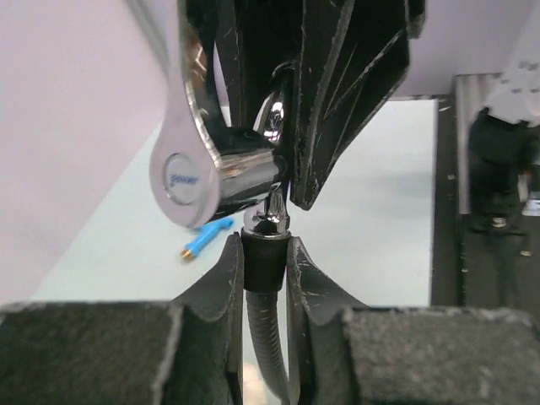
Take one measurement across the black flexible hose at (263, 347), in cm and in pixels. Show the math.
Physical span ≈ 1.3 cm
Endpoints: (254, 349), (280, 346)
Apparent span = √((280 - 254)² + (349 - 346)²) = 26 px
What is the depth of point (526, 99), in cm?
38.4
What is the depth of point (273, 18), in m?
0.128
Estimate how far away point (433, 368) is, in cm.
3.5
